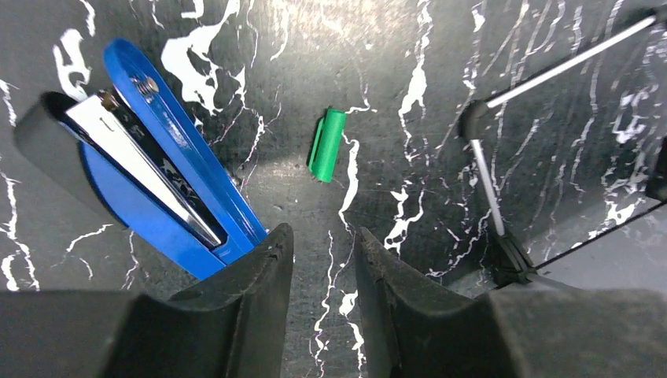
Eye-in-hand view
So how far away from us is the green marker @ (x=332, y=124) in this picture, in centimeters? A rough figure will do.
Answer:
I'd say 19 cm.
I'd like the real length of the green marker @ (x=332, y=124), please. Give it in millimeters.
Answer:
Roughly 41 mm at its longest.
